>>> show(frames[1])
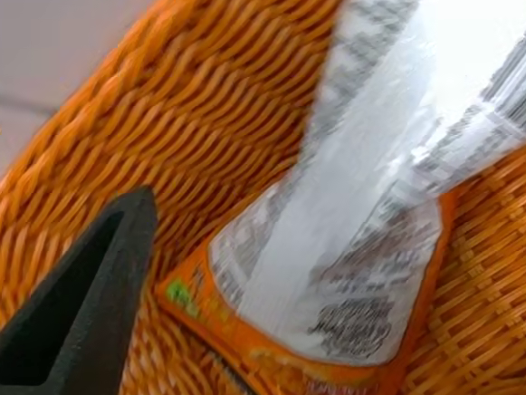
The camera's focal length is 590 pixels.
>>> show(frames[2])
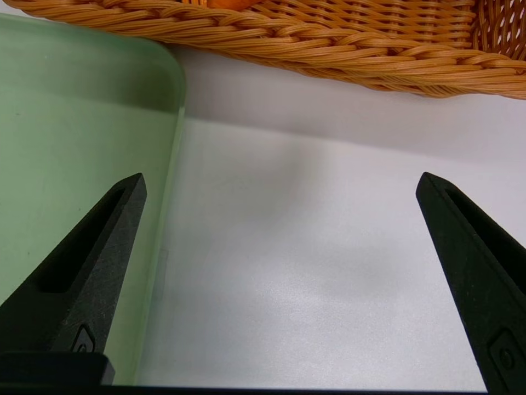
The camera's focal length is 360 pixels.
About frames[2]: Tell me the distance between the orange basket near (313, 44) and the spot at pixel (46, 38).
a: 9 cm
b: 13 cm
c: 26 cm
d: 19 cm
d: 19 cm
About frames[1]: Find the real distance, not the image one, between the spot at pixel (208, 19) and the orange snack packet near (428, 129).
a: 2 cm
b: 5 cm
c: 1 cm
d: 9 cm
d: 9 cm
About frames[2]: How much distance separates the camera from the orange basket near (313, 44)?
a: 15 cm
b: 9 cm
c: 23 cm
a: 15 cm
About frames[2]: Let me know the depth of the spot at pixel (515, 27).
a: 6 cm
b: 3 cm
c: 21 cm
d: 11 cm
c: 21 cm
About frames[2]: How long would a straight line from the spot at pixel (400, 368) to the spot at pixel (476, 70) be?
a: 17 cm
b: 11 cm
a: 17 cm
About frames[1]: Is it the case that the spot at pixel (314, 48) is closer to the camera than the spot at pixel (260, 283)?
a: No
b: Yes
a: No
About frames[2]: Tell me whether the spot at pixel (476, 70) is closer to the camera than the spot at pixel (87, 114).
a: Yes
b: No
a: Yes
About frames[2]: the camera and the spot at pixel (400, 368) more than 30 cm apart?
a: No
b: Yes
a: No
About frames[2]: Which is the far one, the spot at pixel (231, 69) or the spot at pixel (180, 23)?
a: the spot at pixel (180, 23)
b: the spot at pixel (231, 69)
b: the spot at pixel (231, 69)
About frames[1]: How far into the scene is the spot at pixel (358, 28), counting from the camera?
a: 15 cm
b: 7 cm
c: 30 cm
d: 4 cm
a: 15 cm
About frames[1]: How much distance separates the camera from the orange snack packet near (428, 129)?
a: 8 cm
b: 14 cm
b: 14 cm
